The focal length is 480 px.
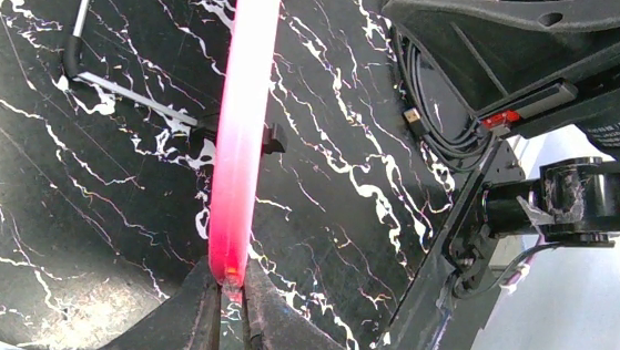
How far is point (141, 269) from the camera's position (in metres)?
0.303

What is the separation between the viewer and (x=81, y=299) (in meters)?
0.274

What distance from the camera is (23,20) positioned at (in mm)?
276

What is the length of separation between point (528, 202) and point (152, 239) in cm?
41.2

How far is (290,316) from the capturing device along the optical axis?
0.313 ft

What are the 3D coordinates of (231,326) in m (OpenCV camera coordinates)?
(-0.058, 0.112, 0.343)

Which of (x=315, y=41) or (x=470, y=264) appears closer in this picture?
(x=315, y=41)

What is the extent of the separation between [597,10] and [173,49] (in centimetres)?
25.1

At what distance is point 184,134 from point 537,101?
0.219 m

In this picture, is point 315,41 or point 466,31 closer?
point 466,31

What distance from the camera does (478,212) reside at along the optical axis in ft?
1.915

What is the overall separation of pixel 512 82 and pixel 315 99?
0.198 meters

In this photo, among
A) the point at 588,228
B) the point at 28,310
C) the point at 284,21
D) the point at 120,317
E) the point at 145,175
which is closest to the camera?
the point at 28,310

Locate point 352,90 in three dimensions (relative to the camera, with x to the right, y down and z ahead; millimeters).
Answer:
(38, -80, 474)

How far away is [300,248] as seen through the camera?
0.401 m

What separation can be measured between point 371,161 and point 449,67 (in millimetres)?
200

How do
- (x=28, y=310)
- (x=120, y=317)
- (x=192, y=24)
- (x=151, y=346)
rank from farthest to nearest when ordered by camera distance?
(x=192, y=24) > (x=120, y=317) > (x=28, y=310) > (x=151, y=346)

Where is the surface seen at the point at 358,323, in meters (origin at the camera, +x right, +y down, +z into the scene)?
(0.043, 0.135, 0.435)

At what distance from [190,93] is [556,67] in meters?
0.227

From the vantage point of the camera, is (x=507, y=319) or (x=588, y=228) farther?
(x=507, y=319)

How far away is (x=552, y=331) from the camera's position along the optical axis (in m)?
0.686

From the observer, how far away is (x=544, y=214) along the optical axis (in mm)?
528

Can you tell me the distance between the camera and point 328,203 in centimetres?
43.1
